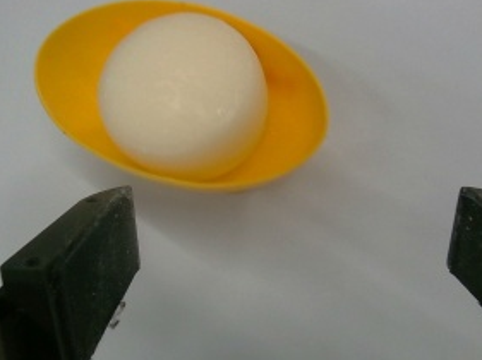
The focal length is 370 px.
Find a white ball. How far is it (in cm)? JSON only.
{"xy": [182, 88], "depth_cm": 13.7}
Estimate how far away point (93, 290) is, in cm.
7.5
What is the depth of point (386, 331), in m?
0.162
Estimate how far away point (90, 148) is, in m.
0.143
